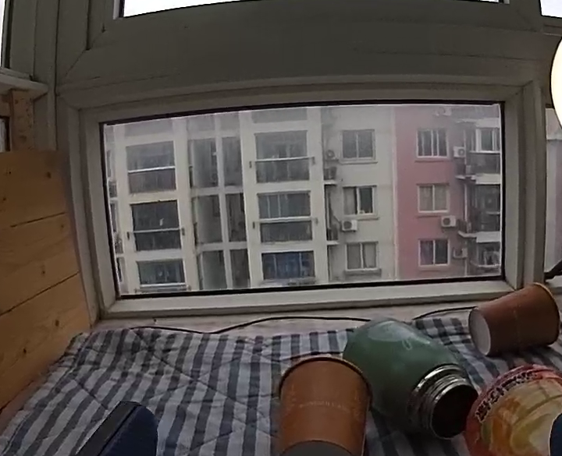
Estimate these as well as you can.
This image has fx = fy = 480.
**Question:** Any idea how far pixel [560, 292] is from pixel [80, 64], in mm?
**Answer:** 840 mm

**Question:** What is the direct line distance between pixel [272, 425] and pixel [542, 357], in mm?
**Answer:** 294 mm

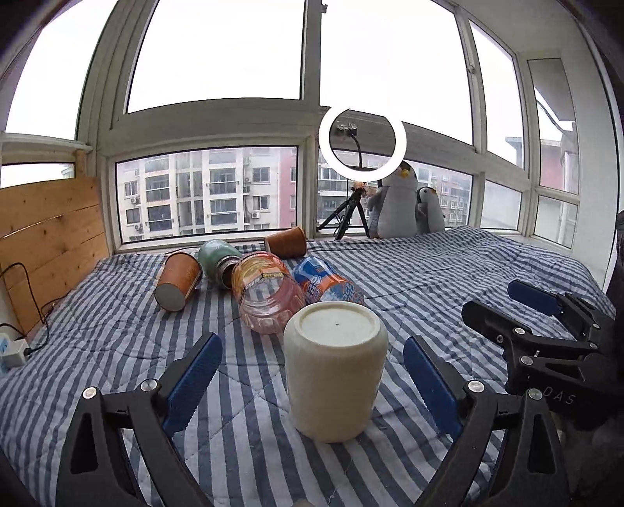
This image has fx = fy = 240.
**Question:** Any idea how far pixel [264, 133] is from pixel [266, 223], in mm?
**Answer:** 306 mm

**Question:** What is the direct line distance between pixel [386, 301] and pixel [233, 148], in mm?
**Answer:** 649 mm

